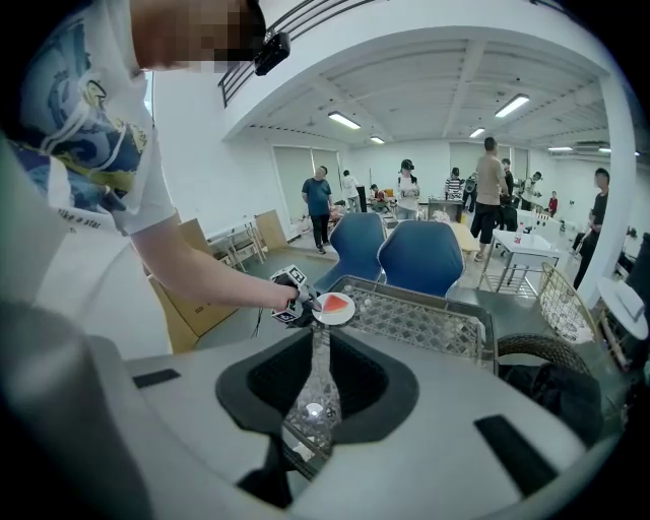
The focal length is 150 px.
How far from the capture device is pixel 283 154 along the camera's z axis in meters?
3.645

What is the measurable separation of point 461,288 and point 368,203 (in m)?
5.130

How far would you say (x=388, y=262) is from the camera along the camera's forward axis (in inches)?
33.72

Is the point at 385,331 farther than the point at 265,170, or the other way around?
the point at 265,170

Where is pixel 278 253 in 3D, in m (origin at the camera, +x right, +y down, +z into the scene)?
(-0.967, -0.069, 3.208)

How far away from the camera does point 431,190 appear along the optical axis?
4.915 m

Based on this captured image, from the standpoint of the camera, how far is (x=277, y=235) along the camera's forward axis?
3.654 metres

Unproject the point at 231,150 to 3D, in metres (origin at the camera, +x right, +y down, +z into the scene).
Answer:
(-1.911, -2.181, 2.502)

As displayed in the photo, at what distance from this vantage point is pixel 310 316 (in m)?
0.514

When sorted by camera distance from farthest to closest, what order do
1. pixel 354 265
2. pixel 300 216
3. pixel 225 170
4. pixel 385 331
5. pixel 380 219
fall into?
pixel 300 216, pixel 225 170, pixel 354 265, pixel 380 219, pixel 385 331

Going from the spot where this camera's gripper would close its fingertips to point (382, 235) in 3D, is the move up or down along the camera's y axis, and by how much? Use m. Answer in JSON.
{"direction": "up", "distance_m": 0.196}

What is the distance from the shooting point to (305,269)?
7.586ft

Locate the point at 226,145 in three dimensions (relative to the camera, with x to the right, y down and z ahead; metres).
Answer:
(-1.967, -2.254, 2.401)

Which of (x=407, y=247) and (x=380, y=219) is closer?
(x=407, y=247)

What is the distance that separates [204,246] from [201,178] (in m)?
1.968

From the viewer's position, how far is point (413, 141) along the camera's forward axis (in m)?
4.502

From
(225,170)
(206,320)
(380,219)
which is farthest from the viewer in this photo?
(225,170)

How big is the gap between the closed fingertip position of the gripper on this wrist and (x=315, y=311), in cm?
44.6

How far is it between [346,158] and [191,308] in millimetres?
7149

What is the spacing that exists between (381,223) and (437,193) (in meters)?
5.908

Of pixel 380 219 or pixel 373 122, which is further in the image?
pixel 373 122

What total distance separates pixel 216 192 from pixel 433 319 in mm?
3532

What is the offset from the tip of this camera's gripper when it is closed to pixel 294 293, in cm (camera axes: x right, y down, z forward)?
(-8.0, 5.3, 32.7)

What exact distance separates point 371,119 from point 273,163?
9.253 feet

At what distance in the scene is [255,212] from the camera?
328.4cm

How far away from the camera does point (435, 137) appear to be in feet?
13.259

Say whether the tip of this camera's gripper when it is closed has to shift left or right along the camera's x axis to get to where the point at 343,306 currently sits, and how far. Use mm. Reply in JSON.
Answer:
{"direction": "right", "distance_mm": 77}
